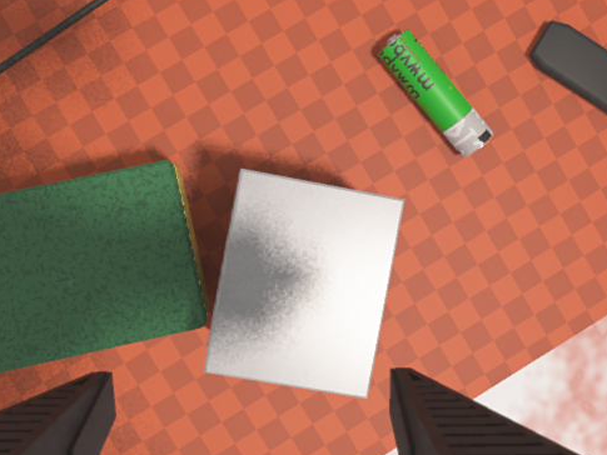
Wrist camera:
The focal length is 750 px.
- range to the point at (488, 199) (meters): 0.289
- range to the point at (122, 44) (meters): 0.272
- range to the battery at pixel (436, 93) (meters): 0.270
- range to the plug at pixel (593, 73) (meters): 0.283
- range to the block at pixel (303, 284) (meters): 0.217
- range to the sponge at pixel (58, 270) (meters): 0.238
